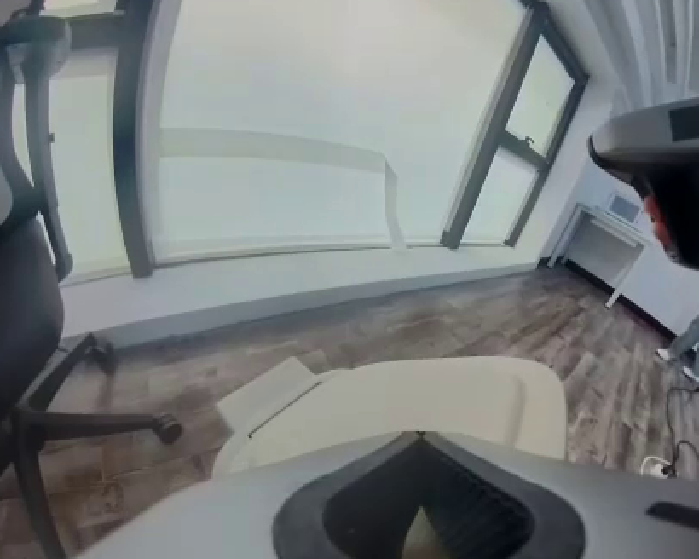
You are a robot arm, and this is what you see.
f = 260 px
### Can you tell how far the spot at pixel (x=476, y=137) is from the camera?
132.3 cm

### Can you tell how far the spot at pixel (x=495, y=341) is from the camera?
99.9 cm

### Can you tell how far the spot at pixel (x=275, y=239) is from the camera?
117.4 cm

### Can you tell how far the spot at pixel (x=592, y=311) is from the camera?
150.1 cm

### Can you tell how far the spot at pixel (x=560, y=126) is from the camera?
148.8 cm

### Can you tell how far the spot at pixel (x=340, y=128) is from the camera?
102.6 cm

### If you measured straight from the spot at pixel (x=592, y=311) to the spot at pixel (x=476, y=137) with a ruler, what would you get?
168.1 cm

